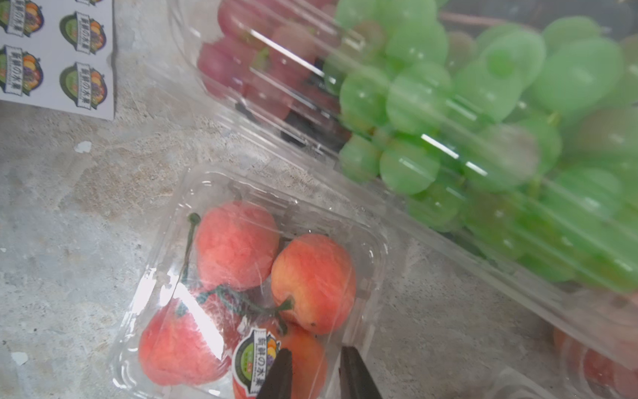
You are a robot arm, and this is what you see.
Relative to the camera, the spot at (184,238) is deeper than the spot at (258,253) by 0.023 m.
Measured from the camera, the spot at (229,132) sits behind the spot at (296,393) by 0.046 m.
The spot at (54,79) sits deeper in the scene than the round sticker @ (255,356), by 0.045 m.
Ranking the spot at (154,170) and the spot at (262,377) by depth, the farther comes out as the spot at (154,170).
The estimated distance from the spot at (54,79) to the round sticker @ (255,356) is 0.188 m.
